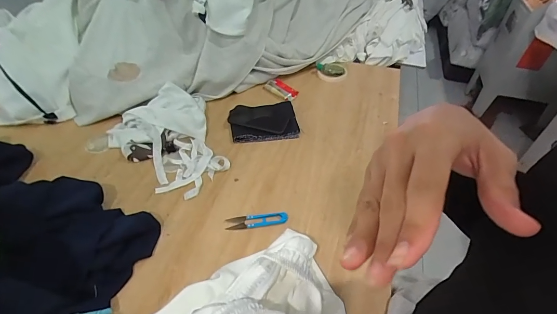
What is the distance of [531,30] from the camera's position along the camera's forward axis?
1.686 meters

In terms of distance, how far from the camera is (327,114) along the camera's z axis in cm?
87.7

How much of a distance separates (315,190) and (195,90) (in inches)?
17.48

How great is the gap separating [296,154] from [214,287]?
388mm

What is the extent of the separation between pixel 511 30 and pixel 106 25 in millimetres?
2119

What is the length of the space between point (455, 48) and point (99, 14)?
98.06 inches

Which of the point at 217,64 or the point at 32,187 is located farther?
the point at 217,64

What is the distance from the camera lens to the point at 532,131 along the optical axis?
7.164ft

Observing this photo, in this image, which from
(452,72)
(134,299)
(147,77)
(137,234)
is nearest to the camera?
(134,299)

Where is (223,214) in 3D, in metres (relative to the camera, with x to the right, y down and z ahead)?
(-0.110, 0.115, 0.623)

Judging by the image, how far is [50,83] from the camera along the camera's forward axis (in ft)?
2.700

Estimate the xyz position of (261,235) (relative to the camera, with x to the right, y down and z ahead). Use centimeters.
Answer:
(-3.3, 15.0, 59.9)

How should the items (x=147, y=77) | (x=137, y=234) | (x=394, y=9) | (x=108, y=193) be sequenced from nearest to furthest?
1. (x=137, y=234)
2. (x=108, y=193)
3. (x=147, y=77)
4. (x=394, y=9)

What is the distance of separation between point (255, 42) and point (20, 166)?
25.43 inches

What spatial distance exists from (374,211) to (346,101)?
0.743 m

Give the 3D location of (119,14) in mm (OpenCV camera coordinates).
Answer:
(-441, -394, 866)

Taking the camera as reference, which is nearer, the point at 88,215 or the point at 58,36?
the point at 88,215

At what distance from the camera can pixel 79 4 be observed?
0.901 meters

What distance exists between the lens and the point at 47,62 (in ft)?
2.705

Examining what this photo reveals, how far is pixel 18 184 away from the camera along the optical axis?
0.602m

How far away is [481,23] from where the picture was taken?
6.928 ft

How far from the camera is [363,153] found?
75.8 centimetres
